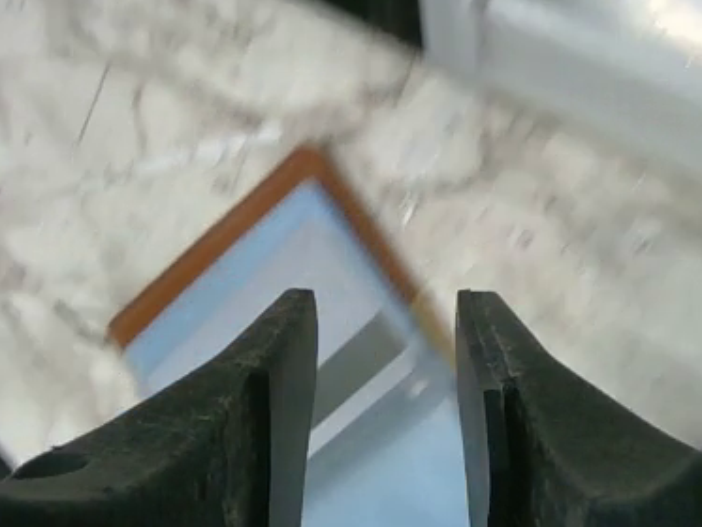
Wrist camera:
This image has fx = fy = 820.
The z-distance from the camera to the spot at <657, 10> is 7.7 inches.
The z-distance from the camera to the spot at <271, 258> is 9.9 inches.
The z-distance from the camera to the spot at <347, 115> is 9.7 inches.
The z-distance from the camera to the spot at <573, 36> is 6.5 inches.
